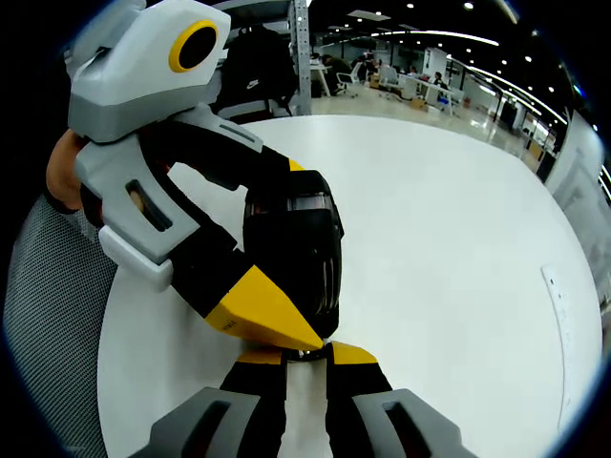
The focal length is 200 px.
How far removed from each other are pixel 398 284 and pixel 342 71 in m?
3.909

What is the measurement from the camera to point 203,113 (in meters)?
0.107

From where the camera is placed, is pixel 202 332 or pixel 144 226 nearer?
pixel 144 226

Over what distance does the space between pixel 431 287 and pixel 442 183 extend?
0.590 feet

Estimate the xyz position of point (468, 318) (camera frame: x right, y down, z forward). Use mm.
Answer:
(142, 66, 129)

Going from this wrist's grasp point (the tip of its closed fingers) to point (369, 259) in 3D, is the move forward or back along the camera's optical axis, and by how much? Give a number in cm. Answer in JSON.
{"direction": "forward", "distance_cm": 4.3}

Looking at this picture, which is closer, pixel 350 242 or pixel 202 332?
pixel 202 332

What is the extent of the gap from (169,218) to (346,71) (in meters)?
3.974

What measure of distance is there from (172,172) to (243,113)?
758 millimetres

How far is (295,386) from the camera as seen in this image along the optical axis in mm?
110

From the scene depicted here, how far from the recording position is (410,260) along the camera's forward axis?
166mm

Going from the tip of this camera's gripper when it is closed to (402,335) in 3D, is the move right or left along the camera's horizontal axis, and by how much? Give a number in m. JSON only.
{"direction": "right", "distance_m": 0.066}

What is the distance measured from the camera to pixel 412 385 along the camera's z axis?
10.4 cm

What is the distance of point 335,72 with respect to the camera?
2.532 metres

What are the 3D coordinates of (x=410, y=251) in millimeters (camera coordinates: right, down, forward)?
(95, 8, 172)

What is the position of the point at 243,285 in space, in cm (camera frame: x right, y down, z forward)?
(-2.4, 1.6, 7.1)

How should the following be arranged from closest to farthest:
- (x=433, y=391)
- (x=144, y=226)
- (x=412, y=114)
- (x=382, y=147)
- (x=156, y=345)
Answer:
1. (x=144, y=226)
2. (x=433, y=391)
3. (x=156, y=345)
4. (x=382, y=147)
5. (x=412, y=114)

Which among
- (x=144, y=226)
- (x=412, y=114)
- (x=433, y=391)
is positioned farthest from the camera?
(x=412, y=114)

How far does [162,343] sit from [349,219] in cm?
20.8

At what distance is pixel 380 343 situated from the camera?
0.413ft

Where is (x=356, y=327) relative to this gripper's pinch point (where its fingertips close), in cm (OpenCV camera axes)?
(3.1, -0.1, 0.9)

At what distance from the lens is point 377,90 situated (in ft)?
10.620

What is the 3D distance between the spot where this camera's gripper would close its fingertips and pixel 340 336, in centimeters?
2.0

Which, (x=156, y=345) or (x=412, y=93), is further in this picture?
(x=412, y=93)

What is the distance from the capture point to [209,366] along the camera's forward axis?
11.6cm

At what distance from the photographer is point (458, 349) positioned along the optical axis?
11.4 cm

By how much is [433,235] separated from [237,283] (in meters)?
0.195
